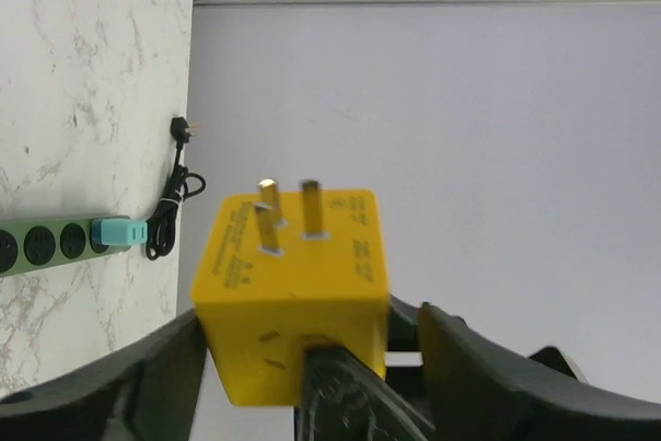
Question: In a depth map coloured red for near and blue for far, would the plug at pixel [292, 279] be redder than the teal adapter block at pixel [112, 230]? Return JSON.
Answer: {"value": "yes"}

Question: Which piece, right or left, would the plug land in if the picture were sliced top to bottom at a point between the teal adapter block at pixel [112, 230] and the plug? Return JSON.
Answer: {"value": "right"}

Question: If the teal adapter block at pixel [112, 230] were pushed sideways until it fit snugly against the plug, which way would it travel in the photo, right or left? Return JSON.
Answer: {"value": "right"}

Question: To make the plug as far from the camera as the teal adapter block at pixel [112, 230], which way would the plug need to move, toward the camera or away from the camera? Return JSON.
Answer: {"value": "away from the camera"}

